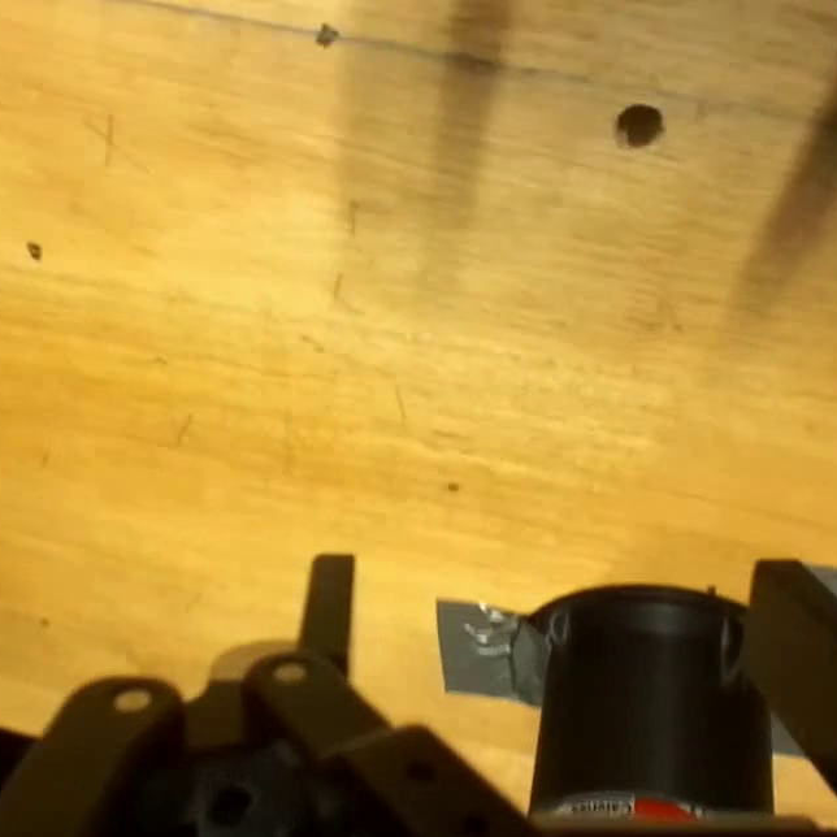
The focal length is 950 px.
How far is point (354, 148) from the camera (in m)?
0.22
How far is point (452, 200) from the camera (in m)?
0.22
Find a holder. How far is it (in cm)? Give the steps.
Pixel: (650, 715)
Edge pixels: (648, 585), (651, 803)
Apparent size = sqrt((651 - 648)**2 + (803 - 585)**2) = 218 px
Physical size ~ 7.2 cm
Depth = focal length * physical size / apparent size = 950 * 7.2 / 218 = 31.4 cm
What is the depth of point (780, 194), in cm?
20.4
